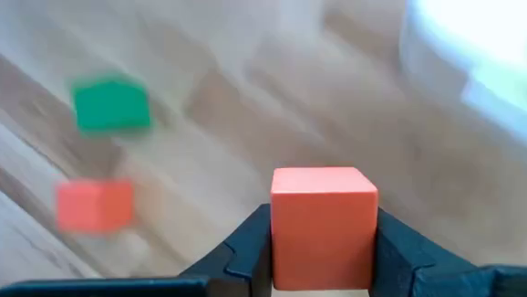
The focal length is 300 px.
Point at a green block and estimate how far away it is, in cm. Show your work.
Position in the image: (111, 101)
Endpoints: (109, 77), (113, 129)
Size in pixels = sqrt((113 - 109)^2 + (129 - 77)^2) = 52 px
Actual size: about 3.1 cm
Depth = focal length * actual size / size in pixels = 300 * 3.1 / 52 = 17.9 cm
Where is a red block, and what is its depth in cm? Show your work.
Position in the image: (93, 201)
Endpoints: (94, 180), (94, 232)
Size in pixels = 232 - 180 = 52 px
Actual size: about 3.2 cm
Depth = focal length * actual size / size in pixels = 300 * 3.2 / 52 = 18.5 cm
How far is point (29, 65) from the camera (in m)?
0.215
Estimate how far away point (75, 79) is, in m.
0.208
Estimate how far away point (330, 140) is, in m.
0.176
